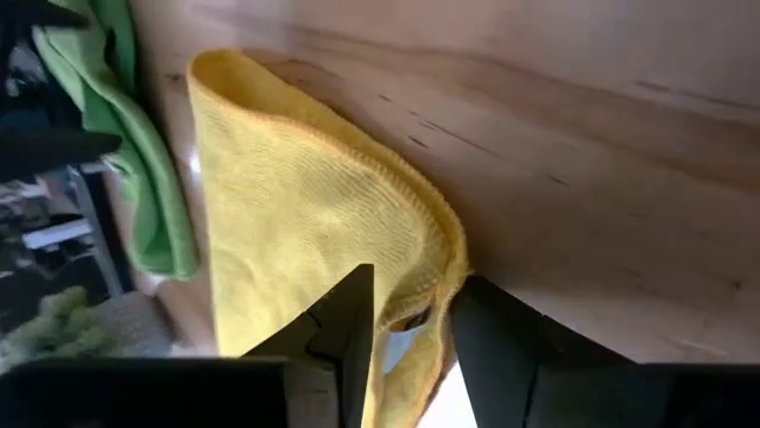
<question>Calculate the tool-frame translation, excluding approach, that aligns the gripper with the green towel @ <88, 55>. (Unit: millimetres)</question>
<answer>It needs 189mm to the left and 69mm up.</answer>
<question>Is the cloth @ <323, 207> further left than the gripper is? Reply YES or NO.</question>
<answer>YES</answer>
<question>Estimate the distance between the camera and the green towel. (Unit: millimetres)</question>
<answer>It's 230mm away.</answer>
<question>How far forward until the jaws are level with the cloth @ <323, 207> in millimetres?</question>
<answer>31mm along the approach axis.</answer>
<question>Do the fingers need to come up or go down in the wrist cam's view to aim at the cloth @ <323, 207>?</question>
<answer>Up in the wrist-cam view.</answer>
